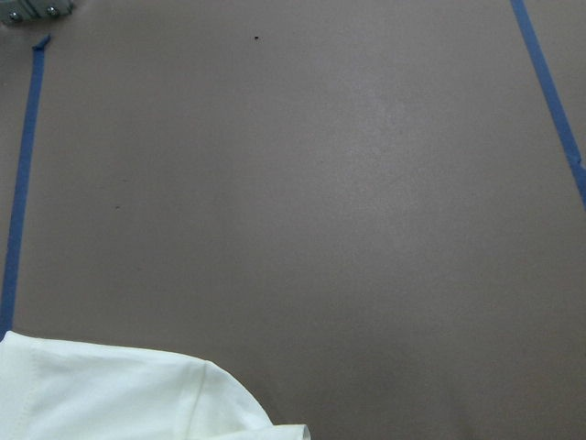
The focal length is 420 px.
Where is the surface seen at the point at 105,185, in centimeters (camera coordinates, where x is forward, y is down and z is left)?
(31.4, -2.4, 14.0)

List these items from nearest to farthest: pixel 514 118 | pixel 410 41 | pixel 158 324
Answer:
pixel 158 324 → pixel 514 118 → pixel 410 41

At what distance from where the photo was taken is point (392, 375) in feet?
0.837

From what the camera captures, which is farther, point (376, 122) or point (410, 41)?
point (410, 41)

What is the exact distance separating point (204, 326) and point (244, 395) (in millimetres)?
51

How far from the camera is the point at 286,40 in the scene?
0.348m

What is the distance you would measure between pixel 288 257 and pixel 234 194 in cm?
6.1

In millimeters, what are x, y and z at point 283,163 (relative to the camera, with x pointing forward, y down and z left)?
(310, -40, 8)

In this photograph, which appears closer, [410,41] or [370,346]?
[370,346]

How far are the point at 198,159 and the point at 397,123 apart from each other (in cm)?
15.1

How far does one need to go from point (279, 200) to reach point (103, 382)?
16.2 centimetres

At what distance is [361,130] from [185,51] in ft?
0.533

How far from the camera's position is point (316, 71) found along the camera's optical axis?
0.336 meters

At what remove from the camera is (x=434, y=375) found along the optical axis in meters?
0.253

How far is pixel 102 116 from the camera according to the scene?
335 millimetres

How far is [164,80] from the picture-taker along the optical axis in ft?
1.126

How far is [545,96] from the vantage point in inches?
12.35

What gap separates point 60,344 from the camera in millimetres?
272

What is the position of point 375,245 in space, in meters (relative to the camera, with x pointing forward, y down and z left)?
(0.284, 0.018, -0.055)

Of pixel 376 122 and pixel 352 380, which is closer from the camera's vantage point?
pixel 352 380

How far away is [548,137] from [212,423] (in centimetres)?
29.5

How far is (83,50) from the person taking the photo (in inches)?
14.15

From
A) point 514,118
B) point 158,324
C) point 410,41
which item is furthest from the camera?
point 410,41
